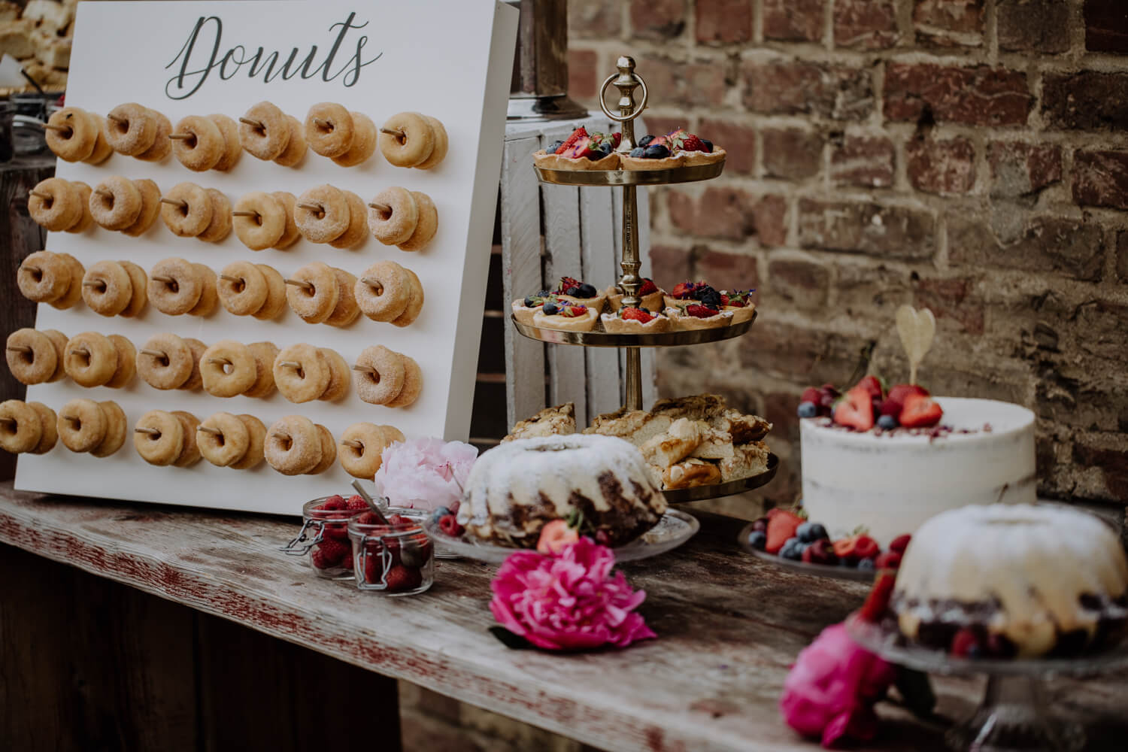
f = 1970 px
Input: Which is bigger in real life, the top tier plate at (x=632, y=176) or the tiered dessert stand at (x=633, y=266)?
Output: the tiered dessert stand
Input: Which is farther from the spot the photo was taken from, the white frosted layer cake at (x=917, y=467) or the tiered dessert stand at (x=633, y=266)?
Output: the tiered dessert stand
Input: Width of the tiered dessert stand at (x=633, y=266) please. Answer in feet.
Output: about 1.0 ft
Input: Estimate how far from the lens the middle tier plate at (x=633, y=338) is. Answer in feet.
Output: about 7.8 ft
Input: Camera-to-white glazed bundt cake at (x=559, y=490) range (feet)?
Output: about 7.0 ft
